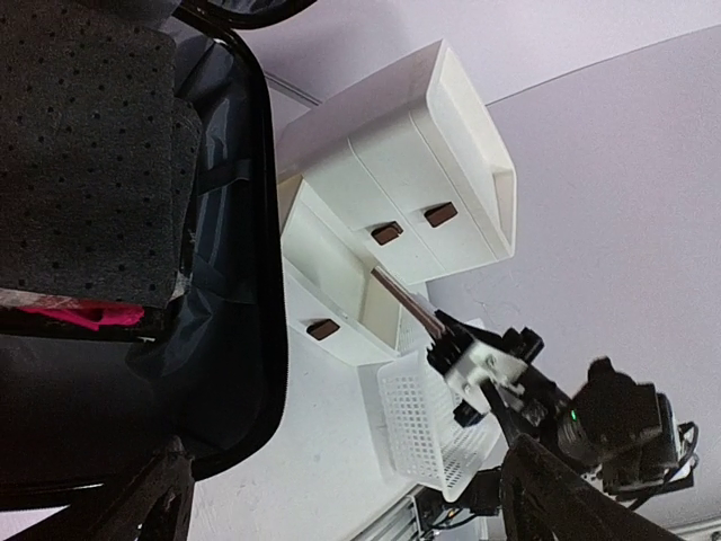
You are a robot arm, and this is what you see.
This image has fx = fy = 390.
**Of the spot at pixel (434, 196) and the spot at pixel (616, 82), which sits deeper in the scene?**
the spot at pixel (616, 82)

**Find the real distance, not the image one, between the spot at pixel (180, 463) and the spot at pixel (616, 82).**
95 cm

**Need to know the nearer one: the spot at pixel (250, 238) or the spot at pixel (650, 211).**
the spot at pixel (250, 238)

